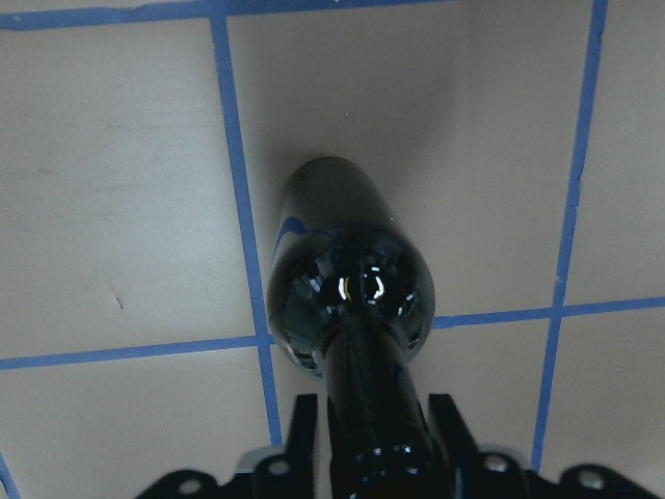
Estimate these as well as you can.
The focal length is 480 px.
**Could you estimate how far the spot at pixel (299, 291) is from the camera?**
about 7.4 inches

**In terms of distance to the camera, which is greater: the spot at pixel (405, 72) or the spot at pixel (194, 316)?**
the spot at pixel (194, 316)

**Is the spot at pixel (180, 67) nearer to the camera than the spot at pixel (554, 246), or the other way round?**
the spot at pixel (180, 67)

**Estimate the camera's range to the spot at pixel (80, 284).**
about 13.9 inches

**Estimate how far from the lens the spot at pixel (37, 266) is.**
about 13.6 inches

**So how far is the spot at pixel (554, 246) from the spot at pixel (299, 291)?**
about 10.1 inches

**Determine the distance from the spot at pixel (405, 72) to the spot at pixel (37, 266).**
about 11.5 inches

